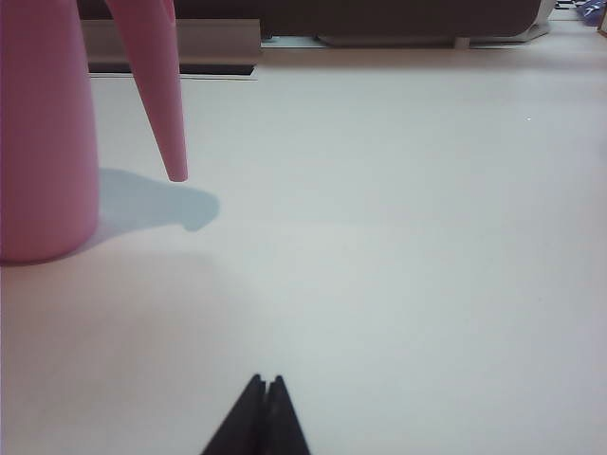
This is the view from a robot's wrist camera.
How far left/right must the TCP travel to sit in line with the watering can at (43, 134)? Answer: 15.2 centimetres left
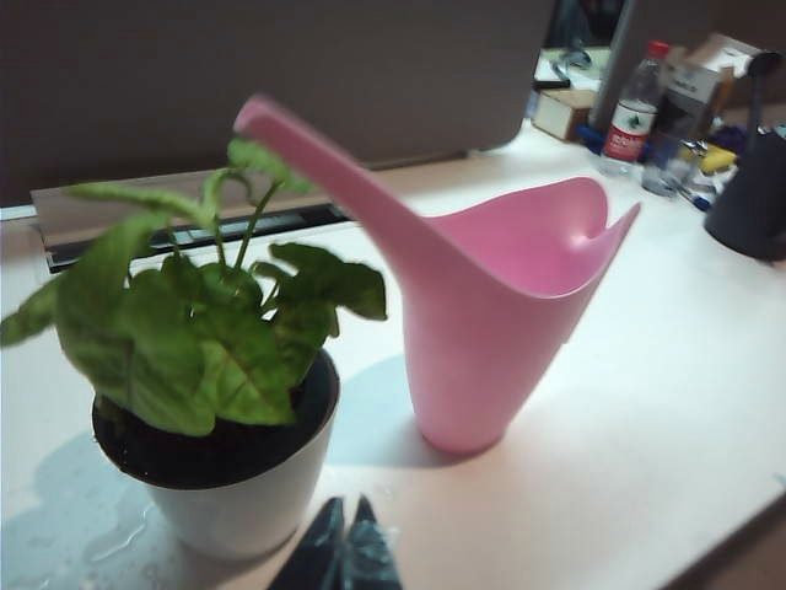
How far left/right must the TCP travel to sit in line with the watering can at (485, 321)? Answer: 5.5 centimetres right
